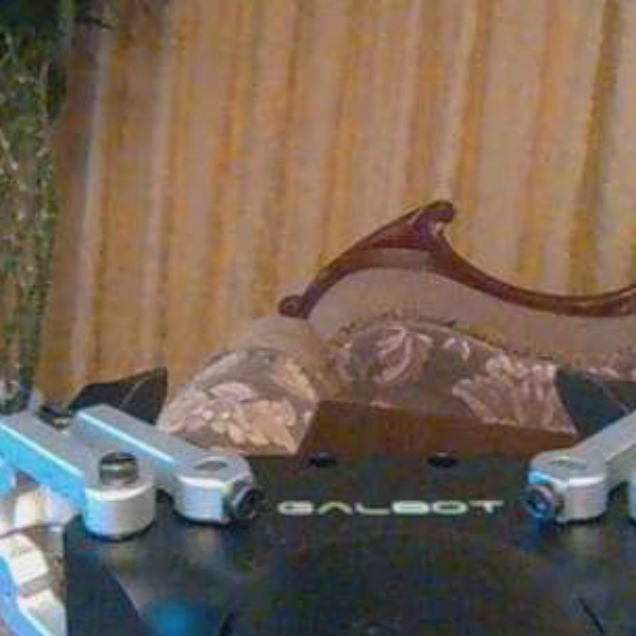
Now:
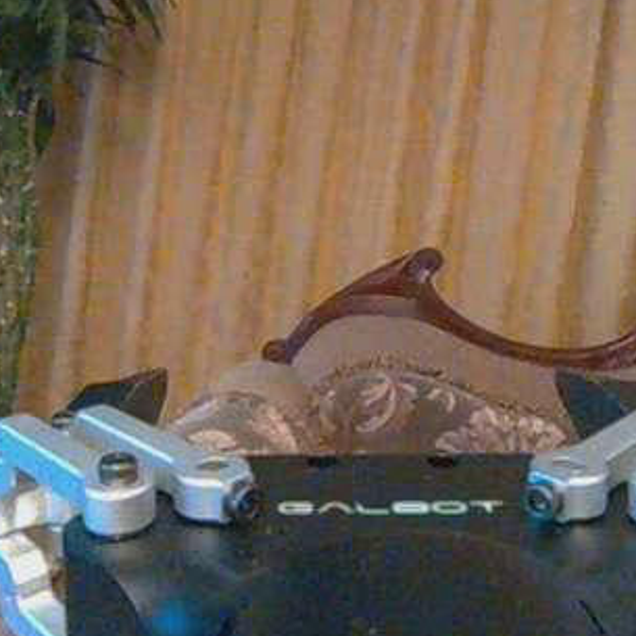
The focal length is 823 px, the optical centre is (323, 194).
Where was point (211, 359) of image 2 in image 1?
[229, 315]
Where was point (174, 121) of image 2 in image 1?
[183, 83]
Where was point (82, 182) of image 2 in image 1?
[95, 146]
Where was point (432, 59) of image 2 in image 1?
[440, 12]
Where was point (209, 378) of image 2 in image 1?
[228, 334]
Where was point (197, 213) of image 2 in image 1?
[209, 174]
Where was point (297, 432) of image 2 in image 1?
[315, 384]
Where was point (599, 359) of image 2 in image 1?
[612, 306]
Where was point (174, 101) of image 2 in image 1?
[182, 62]
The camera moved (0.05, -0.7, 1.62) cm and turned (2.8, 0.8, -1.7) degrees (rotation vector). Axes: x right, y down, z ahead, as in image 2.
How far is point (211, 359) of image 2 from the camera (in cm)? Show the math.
Match in image 1: (229, 315)
Lens distortion: small
Corrected for the turn = (229, 315) rotated by (-2.8, -0.8, 1.7) degrees = (212, 354)
Parallax in y = 354 - 359 = -5 px, too small to triangulate
Depth by eye ≈ 248.8 cm
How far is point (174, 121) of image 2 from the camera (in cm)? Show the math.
Match in image 1: (183, 83)
Lens distortion: small
Corrected for the turn = (183, 83) rotated by (-2.8, -0.8, 1.7) degrees = (175, 119)
Parallax in y = 119 - 121 = -2 px, too small to triangulate
Depth by eye ≈ 246.4 cm
